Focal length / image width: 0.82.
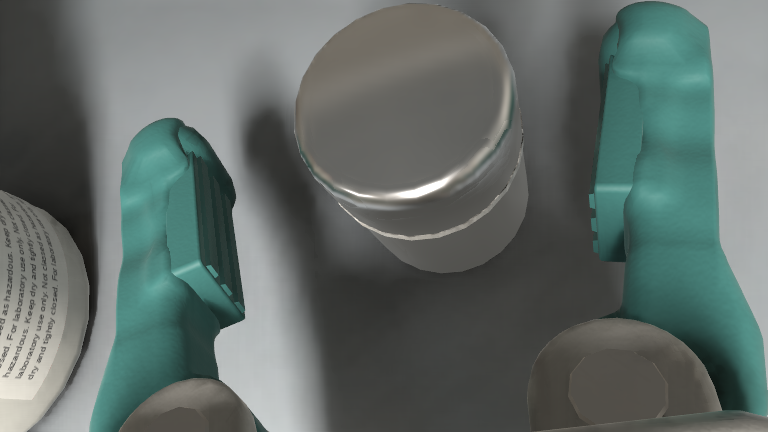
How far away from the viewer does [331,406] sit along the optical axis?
0.14 metres

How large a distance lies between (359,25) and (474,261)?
5.7 centimetres

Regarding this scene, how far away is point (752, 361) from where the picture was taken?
0.209ft

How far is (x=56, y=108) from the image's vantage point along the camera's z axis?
0.644 ft

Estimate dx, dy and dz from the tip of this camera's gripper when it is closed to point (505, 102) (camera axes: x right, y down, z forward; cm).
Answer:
(1.7, 0.2, -2.1)

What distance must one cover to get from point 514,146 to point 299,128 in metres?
0.04

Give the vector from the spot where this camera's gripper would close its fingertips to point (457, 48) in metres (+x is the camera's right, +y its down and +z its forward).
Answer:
(0.009, -0.008, -0.016)

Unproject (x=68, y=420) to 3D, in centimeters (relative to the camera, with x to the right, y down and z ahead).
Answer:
(-8.0, 5.2, 16.2)

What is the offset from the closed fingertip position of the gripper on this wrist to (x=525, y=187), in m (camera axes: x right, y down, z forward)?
(0.028, 0.014, 0.016)

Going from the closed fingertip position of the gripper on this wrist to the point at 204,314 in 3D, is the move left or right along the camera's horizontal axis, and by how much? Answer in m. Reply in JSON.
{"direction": "left", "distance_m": 0.031}

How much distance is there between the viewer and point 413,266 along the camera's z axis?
0.494 ft

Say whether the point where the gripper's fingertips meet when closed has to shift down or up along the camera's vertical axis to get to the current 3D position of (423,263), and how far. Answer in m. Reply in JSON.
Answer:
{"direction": "down", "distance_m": 0.031}

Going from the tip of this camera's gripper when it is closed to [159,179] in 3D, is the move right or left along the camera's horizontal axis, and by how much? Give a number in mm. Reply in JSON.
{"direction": "left", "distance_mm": 42}

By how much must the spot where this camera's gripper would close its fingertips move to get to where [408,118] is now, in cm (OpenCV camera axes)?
(0.1, 0.4, -1.7)

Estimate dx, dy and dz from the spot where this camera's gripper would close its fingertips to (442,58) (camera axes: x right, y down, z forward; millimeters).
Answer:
(7, -6, -16)

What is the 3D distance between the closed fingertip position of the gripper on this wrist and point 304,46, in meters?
0.07

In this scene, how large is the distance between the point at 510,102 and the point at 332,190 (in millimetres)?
32

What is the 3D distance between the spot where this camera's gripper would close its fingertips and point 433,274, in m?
0.04

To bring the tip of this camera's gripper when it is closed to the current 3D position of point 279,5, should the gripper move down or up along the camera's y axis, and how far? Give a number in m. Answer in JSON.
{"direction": "up", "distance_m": 0.041}

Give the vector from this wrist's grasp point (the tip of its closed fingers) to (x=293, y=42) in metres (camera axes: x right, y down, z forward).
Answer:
(-0.028, -0.029, 0.059)
